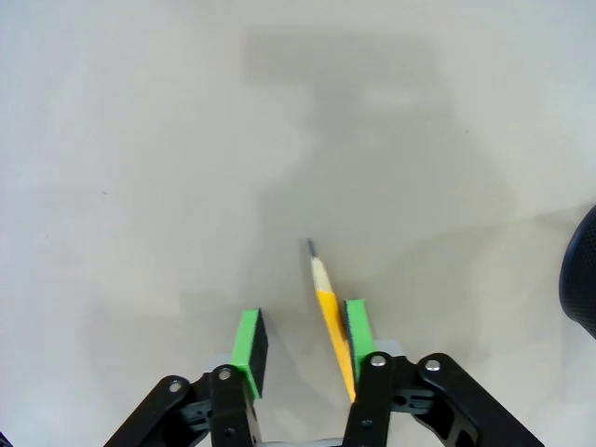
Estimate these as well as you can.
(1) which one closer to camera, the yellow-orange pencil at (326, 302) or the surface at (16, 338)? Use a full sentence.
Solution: For the yellow-orange pencil at (326, 302) versus the surface at (16, 338), closer to the camera is the yellow-orange pencil at (326, 302).
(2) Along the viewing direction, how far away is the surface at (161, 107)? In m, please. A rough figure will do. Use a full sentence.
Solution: In camera coordinates, the surface at (161, 107) has a depth of 0.13 m.
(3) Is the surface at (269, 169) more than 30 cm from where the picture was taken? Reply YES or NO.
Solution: NO
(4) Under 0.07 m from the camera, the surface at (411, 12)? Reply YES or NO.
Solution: NO
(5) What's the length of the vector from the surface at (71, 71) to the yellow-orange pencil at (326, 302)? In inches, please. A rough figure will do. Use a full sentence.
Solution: A string stretched from the surface at (71, 71) to the yellow-orange pencil at (326, 302) would measure 7 in.
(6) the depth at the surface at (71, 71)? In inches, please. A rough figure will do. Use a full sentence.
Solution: The surface at (71, 71) lies at roughly 5 in from the camera.
